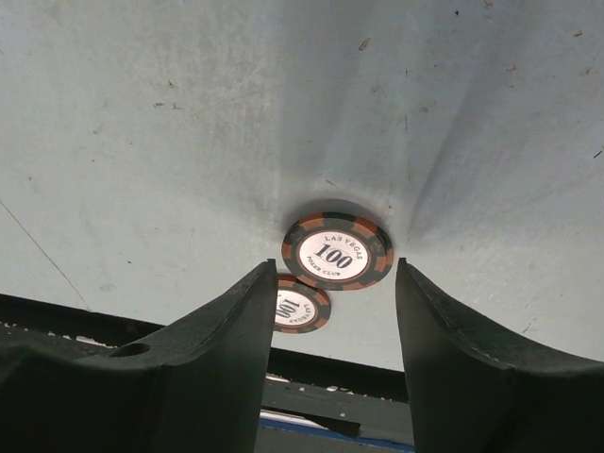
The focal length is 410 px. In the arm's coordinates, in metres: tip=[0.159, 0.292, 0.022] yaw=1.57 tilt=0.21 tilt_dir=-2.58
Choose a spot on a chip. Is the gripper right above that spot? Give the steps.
Chip: at (337, 252)
Where the gripper would land: (337, 257)
Offset right in the image: about 0.000 m
Offset up in the image: about 0.002 m
Image right, in the arm's axes = (cos(yaw), sin(yaw)) = (cos(1.57), sin(1.57)) = (0.001, 1.000)
Image up, in the arm's axes = (-sin(yaw), cos(yaw)) = (-1.000, 0.001)
Move = offset right * image right + offset up * image up = 0.000 * (0.001, 1.000) + 0.002 * (-1.000, 0.001) = (-0.002, 0.000) m
Target = tip + move = (0.159, 0.292) + (-0.002, 0.000) = (0.157, 0.292) m
Length of the move = sqrt((-0.002)^2 + 0.000^2) = 0.002 m
Lined up (within 0.02 m)? 0.002 < 0.02, so yes
